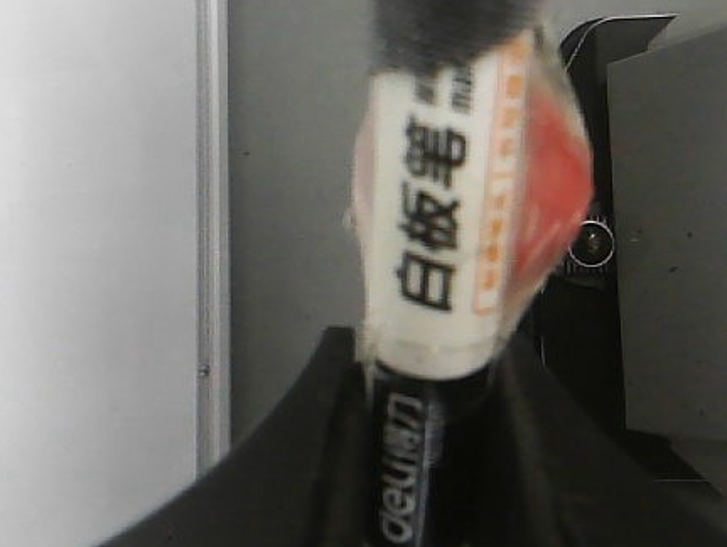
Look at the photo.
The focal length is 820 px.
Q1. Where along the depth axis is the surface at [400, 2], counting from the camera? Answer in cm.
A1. 7.7 cm.

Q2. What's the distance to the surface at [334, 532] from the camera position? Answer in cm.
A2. I'd say 8.2 cm.

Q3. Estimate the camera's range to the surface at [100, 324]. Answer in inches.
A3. Somewhere near 13.5 in.

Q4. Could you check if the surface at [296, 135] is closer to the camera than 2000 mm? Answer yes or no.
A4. yes

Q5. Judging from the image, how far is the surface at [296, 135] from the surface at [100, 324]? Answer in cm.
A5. Best guess: 78.9 cm.

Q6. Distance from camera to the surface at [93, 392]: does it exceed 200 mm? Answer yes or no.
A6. yes

